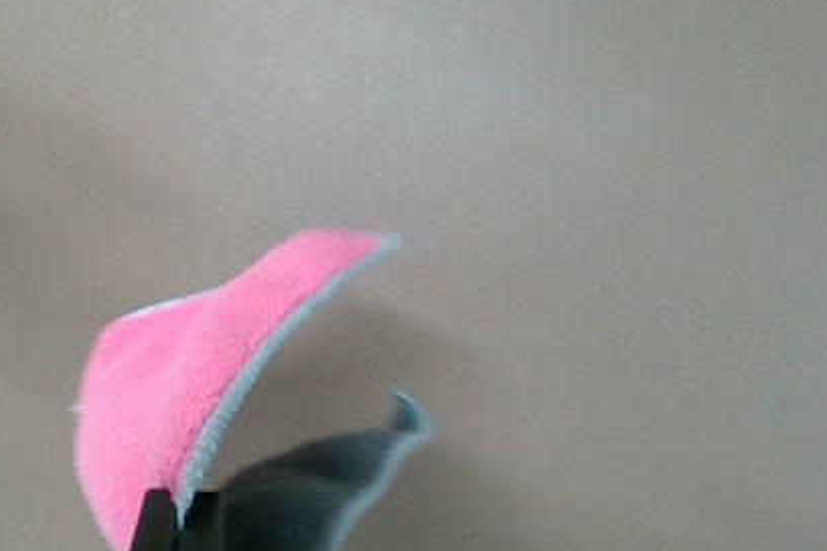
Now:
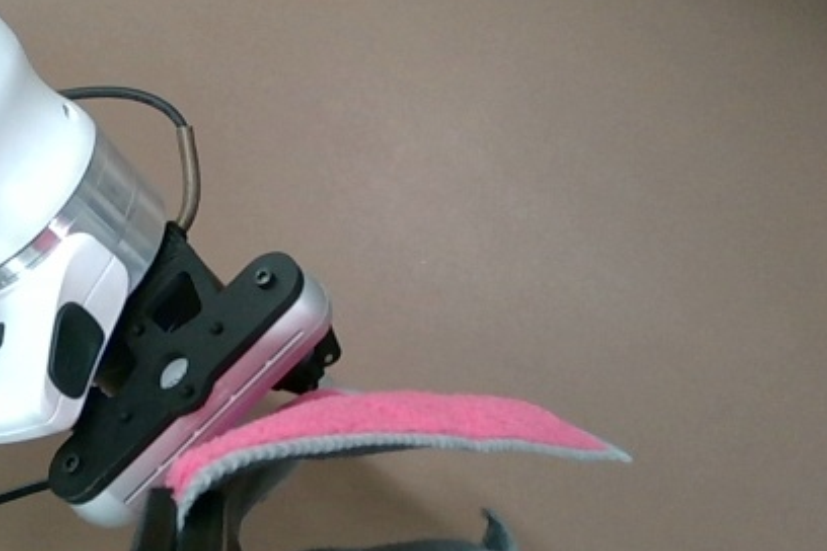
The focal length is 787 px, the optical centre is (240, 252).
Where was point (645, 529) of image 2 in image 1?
[545, 336]
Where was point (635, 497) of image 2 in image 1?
[530, 307]
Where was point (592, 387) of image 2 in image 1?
[467, 206]
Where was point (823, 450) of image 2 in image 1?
[705, 213]
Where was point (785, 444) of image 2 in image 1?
[667, 216]
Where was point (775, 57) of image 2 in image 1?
out of view
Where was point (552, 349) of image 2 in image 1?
[419, 176]
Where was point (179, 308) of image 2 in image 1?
moved
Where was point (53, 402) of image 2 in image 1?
moved
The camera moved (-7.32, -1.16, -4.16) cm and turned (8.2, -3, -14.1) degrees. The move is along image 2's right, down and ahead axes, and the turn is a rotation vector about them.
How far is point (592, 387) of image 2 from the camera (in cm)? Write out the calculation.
In image 1: (467, 206)
Lens distortion: small
Corrected for the turn = (467, 206) rotated by (-8.2, 3, 14.1) degrees = (504, 381)
Parallax in x = 504 - 592 = -88 px
Pixels from centre = 504 - 240 = 264 px
Depth = (focal length · move right - pixels from centre · move ahead) / parallax = (787 · (-7.32) - 264 · (-4.16)) / (-88) = (-5760.84 - (-1098.24)) / (-88) = -4662.6 / (-88) = 53.0 cm
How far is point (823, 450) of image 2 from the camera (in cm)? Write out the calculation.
In image 1: (705, 213)
Lens distortion: too large to triangulate
Depth ≈ 48.2 cm
